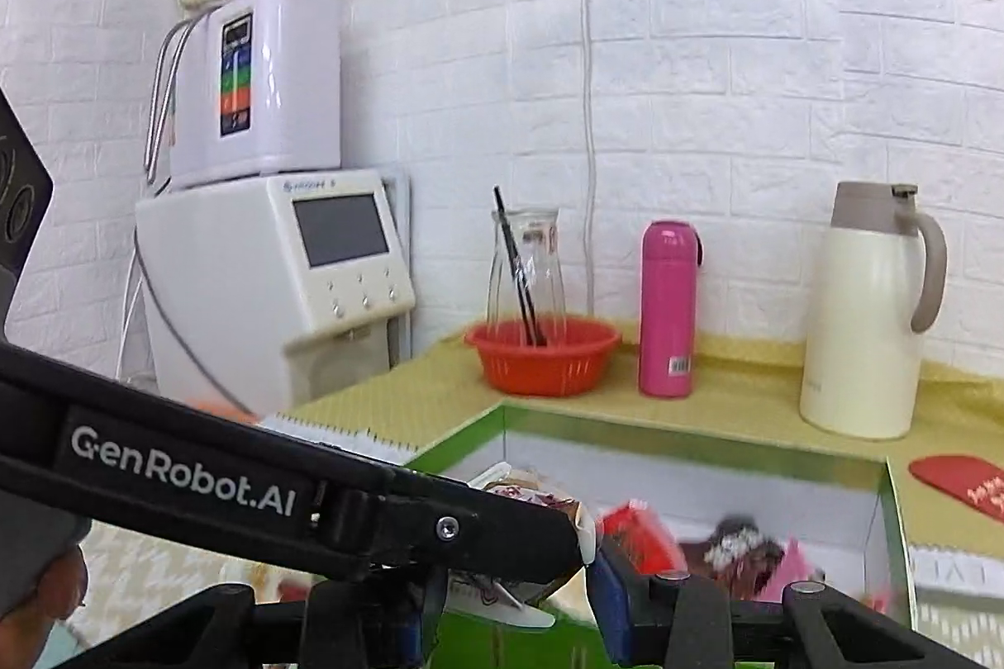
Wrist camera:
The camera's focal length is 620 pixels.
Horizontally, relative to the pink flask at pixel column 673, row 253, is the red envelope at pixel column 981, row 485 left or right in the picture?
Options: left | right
right
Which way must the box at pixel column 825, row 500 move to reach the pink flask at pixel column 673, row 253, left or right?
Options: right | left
left
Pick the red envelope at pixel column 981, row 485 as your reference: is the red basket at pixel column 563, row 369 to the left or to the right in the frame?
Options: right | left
left
